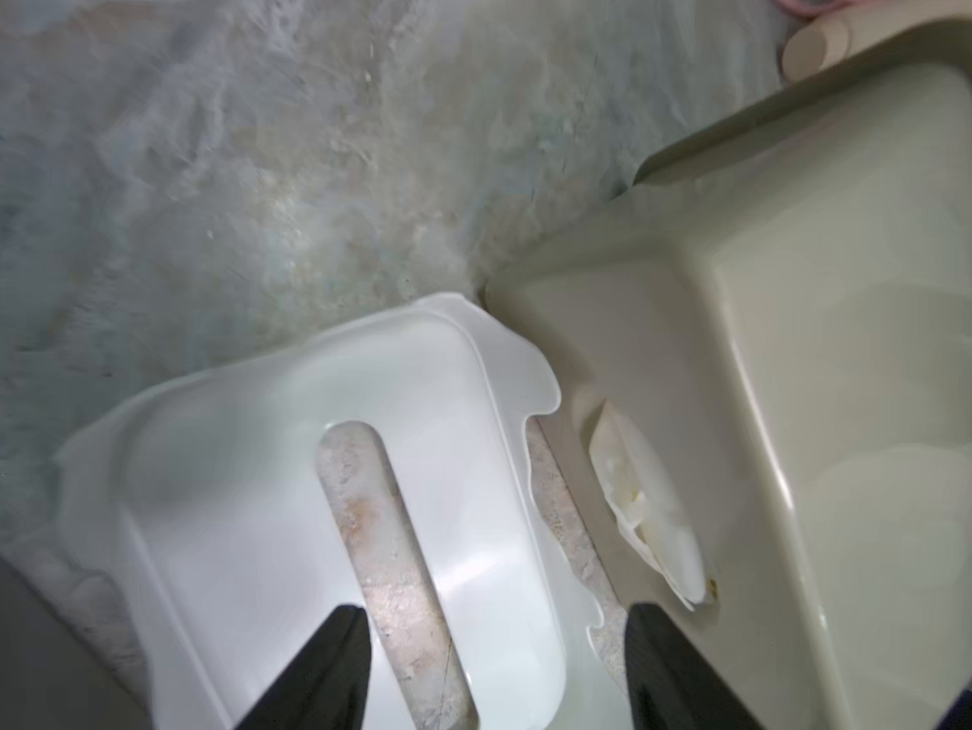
left or right of the gripper, the white slotted lid at column 258, row 467?
Left

How far past the fingertips, in the pointing direction, is the white slotted lid at column 258, row 467?
50 millimeters

Which direction, left or right, aligns the end effector with the beige box at column 827, row 385?
Right

Looking through the wrist camera, do I go up or down to face the beige box at column 827, row 385 head-on?
Up

